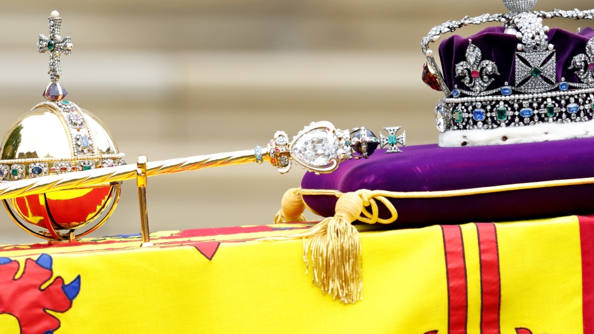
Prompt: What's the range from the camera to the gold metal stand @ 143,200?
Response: 1.34 m.

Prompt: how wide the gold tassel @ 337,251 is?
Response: 0.07 m.

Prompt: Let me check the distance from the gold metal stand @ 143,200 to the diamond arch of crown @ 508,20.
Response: 0.58 m.

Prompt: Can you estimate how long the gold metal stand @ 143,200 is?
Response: 0.11 m.

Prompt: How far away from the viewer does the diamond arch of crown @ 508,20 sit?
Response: 1.53 m.

